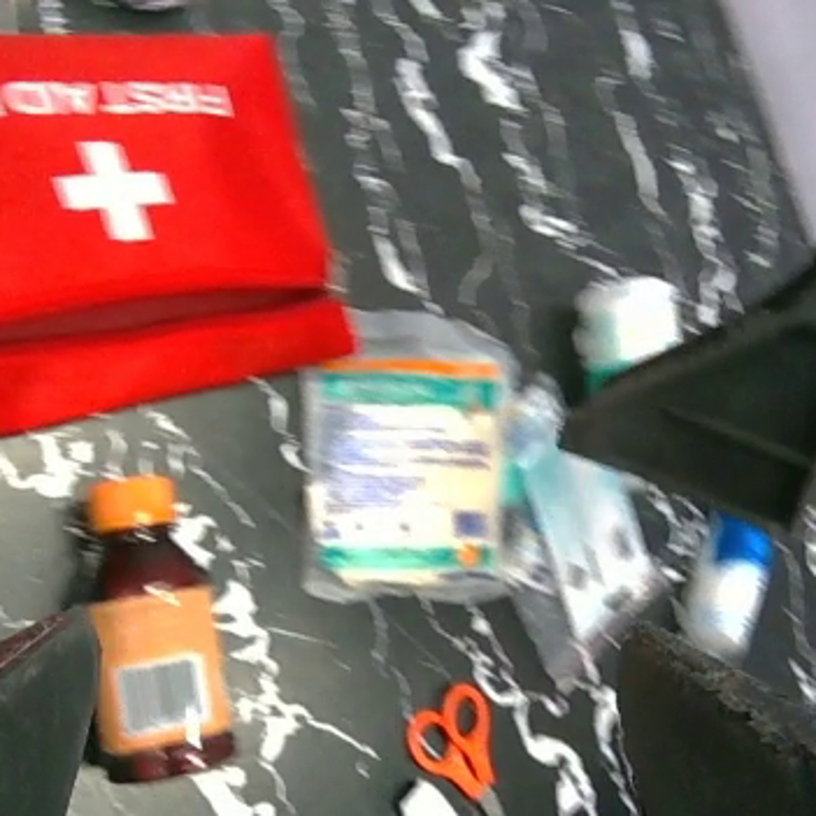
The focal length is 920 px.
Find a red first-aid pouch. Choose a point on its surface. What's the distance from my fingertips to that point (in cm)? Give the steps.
Where the fingertips would meet: at (350, 641), depth ≈ 14.9 cm
Red first-aid pouch: at (52, 194), depth ≈ 29.7 cm
Ahead = object depth - fingertip depth = 29.7 - 14.9 = 14.8 cm
Right of the fingertips ≈ -10.0 cm
Down from the fingertips ≈ -12.7 cm
Straight-line distance = sqrt(ahead^2 + right^2 + down^2) = sqrt(14.8^2 + (-10.0)^2 + (-12.7)^2) = 21.9 cm
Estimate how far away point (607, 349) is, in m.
0.441
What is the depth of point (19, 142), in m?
0.296
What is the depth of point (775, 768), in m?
0.091
